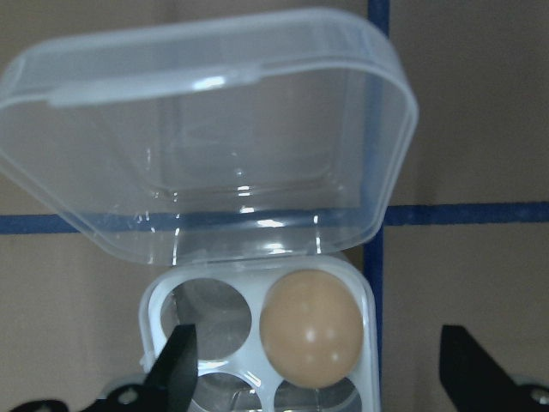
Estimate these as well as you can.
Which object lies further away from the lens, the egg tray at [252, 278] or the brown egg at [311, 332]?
egg tray
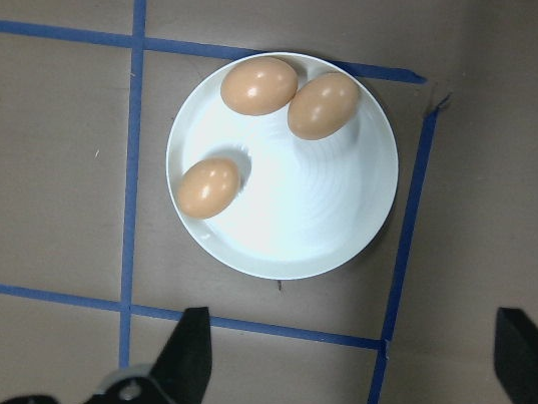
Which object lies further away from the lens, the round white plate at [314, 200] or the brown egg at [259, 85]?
round white plate
